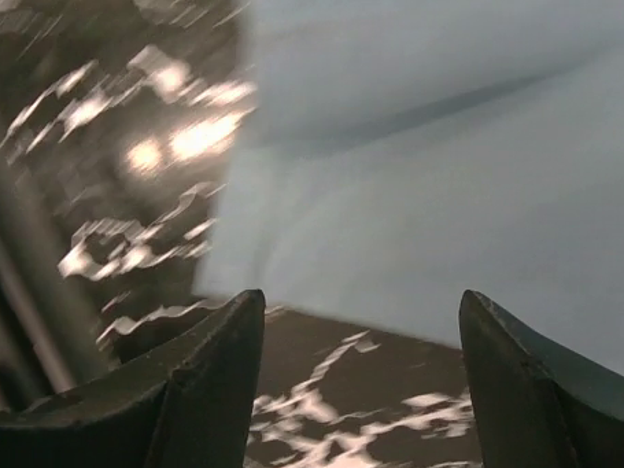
- I want to know how far point <442, 401> is from the camera.
- 25.3 centimetres.
- Can you tell me whether point <364, 363> or point <429, 39> is closer to the camera?
- Point <429, 39>.
- Estimate depth: point <72, 180>.
- 24.3 centimetres.
- So how far away from us is point <228, 321> in this picture?
- 12.1 centimetres.
- Tell me the distance from the viewpoint to point <309, 131>.
- 22.2 centimetres.
